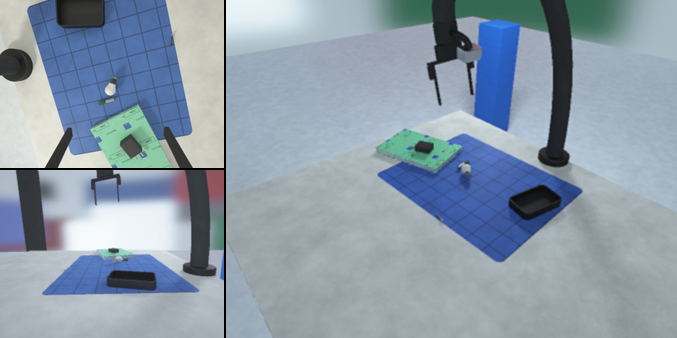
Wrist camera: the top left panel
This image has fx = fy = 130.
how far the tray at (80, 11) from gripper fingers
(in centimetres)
approximately 32.0 cm
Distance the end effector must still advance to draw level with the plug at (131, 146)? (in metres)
approximately 0.161 m
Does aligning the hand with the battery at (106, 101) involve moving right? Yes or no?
no
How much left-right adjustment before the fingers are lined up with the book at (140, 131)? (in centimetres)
right 6.0 cm
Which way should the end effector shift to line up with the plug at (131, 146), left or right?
right
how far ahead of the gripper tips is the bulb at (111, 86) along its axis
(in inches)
approximately 8.0 in
